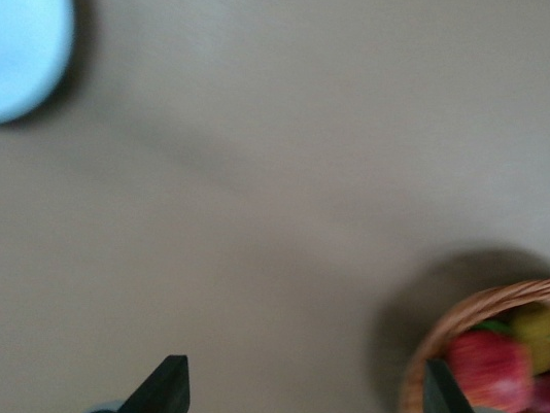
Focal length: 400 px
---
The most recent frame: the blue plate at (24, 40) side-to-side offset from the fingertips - left by 25 centimeters
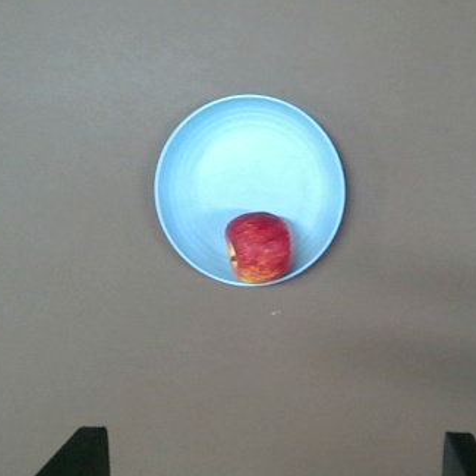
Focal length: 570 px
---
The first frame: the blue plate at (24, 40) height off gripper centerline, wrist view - up by 21 centimeters
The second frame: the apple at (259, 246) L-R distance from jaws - left by 4 centimeters
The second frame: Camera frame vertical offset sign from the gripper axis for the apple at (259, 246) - up
